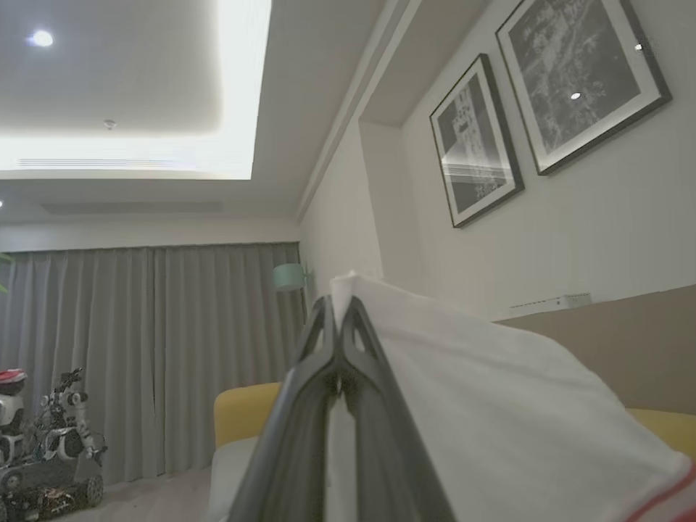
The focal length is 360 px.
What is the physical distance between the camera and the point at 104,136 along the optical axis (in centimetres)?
247.5

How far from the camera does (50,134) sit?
235.0cm

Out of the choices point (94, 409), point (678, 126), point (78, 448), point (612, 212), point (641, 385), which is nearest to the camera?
point (641, 385)

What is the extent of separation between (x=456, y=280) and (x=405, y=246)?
1.154 feet

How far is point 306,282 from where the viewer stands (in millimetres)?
3539

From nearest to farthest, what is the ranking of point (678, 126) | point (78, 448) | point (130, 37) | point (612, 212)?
point (678, 126) → point (612, 212) → point (130, 37) → point (78, 448)

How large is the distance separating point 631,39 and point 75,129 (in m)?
2.998

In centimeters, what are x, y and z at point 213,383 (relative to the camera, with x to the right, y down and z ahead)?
(-124.6, 113.3, 318.5)

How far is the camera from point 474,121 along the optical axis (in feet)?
5.040

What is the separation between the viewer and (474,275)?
1.613 m

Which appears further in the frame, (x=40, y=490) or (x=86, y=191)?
(x=86, y=191)

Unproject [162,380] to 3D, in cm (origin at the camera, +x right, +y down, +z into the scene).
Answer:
(-166.1, 107.7, 305.3)

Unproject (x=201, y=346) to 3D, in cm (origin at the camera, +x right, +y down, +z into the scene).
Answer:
(-137.9, 80.1, 324.3)

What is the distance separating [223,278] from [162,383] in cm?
111.2

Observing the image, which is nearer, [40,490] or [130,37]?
[130,37]

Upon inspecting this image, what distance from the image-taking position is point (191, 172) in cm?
282.5

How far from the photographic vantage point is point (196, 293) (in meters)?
3.371

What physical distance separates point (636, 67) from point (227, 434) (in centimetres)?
275.2

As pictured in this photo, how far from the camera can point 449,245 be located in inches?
69.82

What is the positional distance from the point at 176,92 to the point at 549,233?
223.5 centimetres

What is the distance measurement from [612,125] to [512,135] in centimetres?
39.9

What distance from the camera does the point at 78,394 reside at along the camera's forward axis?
250.2 centimetres
